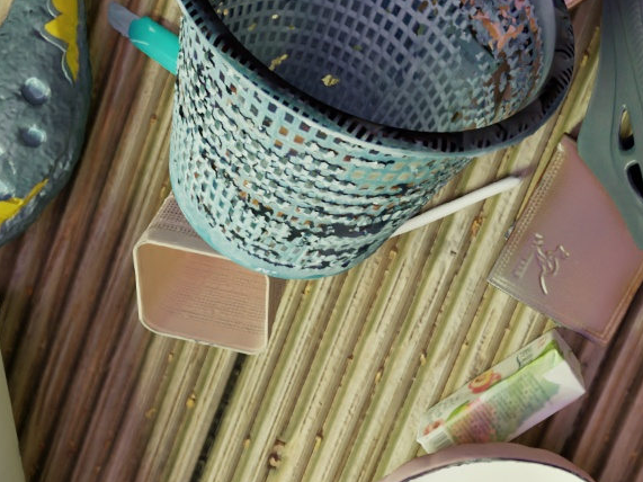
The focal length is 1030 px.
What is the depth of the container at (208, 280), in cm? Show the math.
Edge pixels: (134, 244), (267, 346)
Actual size: about 11.5 cm
Size in the image = sqrt((267 - 134)^2 + (346 - 244)^2) = 168 px
Distance = focal length * actual size / size in the image = 1030 * 11.5 / 168 = 70.5 cm
